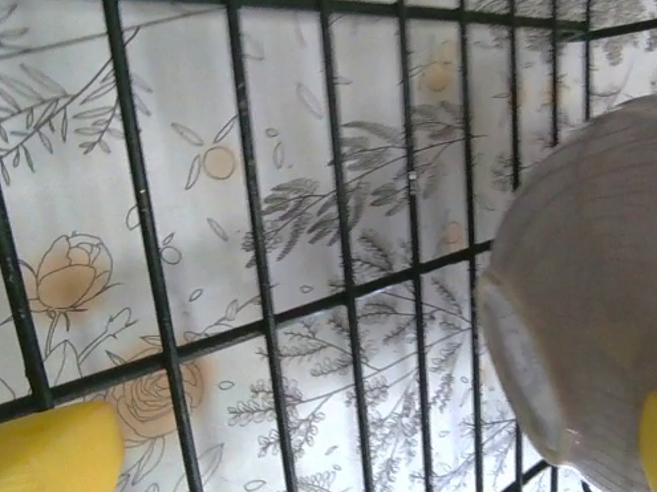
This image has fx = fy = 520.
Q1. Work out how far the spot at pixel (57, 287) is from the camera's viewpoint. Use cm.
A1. roughly 12.9 centimetres

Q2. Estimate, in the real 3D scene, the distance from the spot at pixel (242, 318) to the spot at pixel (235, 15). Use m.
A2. roughly 0.086 metres

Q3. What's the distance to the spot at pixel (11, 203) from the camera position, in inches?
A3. roughly 4.8 inches

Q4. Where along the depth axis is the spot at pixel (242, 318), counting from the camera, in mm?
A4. roughly 157 millimetres

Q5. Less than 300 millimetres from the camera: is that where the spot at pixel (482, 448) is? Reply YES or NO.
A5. YES

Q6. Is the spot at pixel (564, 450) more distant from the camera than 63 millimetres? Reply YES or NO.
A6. YES

